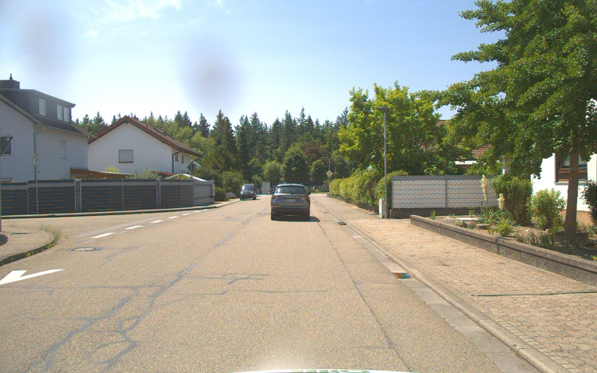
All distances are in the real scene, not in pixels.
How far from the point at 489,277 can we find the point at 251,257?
4.73 m

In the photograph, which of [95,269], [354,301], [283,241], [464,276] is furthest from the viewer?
[283,241]

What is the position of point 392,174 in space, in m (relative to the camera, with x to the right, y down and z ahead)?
(4.11, -0.40, 23.20)

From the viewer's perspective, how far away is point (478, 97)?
10857mm

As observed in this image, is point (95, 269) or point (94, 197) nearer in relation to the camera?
point (95, 269)

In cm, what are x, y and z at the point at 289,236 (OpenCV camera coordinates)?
(-40, 150, 1501)

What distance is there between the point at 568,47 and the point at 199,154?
57.1 meters

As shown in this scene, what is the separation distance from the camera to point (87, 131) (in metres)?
43.3

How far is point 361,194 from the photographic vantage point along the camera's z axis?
3078 centimetres

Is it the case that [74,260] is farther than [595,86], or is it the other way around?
[74,260]

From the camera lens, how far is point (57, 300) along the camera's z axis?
6.90 meters

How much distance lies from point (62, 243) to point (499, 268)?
36.7ft

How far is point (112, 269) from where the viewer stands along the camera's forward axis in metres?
9.40

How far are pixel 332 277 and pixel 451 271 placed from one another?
208cm

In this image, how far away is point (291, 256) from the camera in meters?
10.8

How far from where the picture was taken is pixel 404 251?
11.4m

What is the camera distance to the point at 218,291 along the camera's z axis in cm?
725

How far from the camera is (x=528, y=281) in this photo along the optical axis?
7700 mm

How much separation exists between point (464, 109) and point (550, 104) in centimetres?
258

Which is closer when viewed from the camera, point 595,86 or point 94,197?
point 595,86

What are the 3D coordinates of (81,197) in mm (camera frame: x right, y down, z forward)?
(-13456, 818, 30462)

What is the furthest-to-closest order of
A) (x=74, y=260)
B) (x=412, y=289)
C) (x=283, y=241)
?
(x=283, y=241) > (x=74, y=260) > (x=412, y=289)

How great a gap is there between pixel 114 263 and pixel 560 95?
29.1 feet
